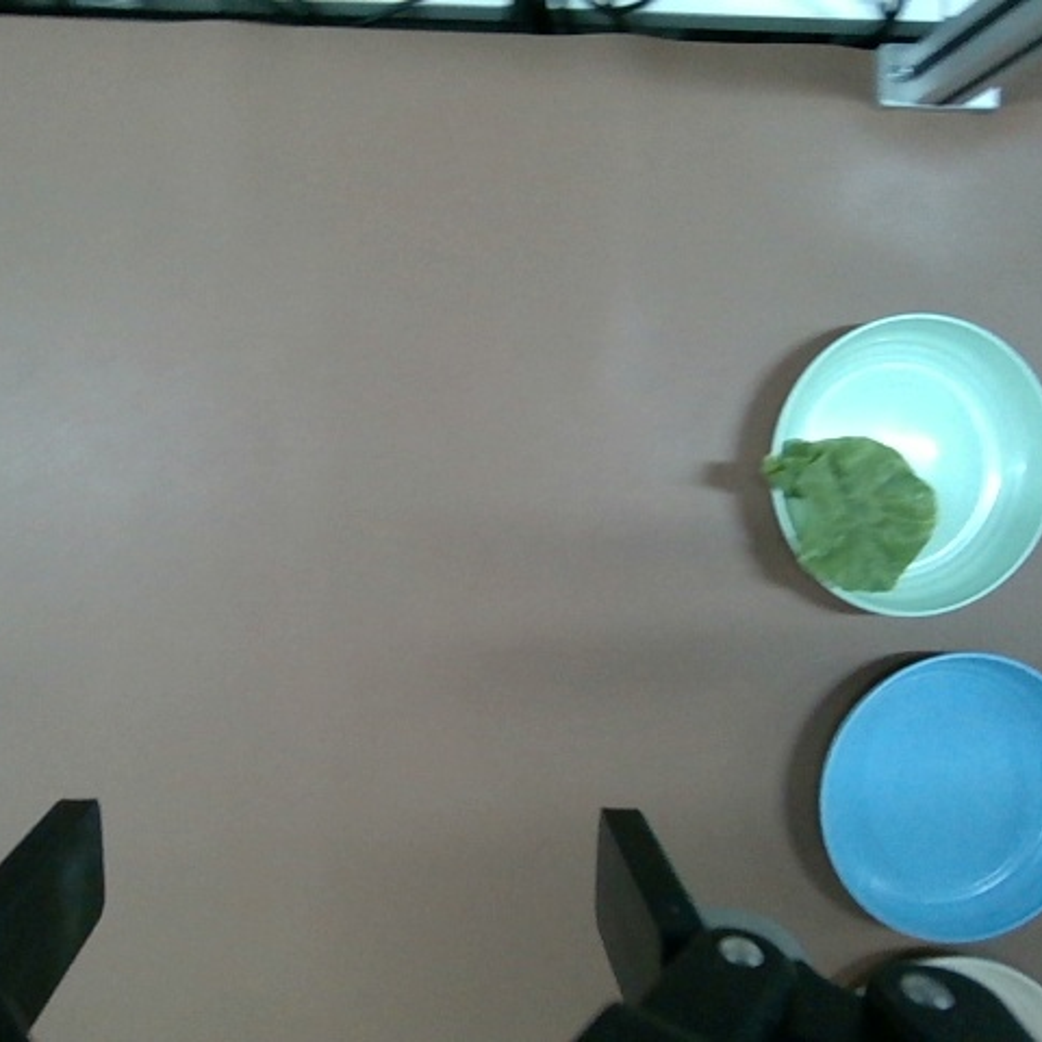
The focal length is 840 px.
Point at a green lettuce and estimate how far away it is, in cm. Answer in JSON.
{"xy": [867, 519], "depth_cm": 56.0}
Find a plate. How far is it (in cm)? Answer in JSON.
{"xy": [958, 765], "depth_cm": 57.3}
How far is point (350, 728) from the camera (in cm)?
55.2
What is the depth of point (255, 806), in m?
0.550
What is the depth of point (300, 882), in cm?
55.3
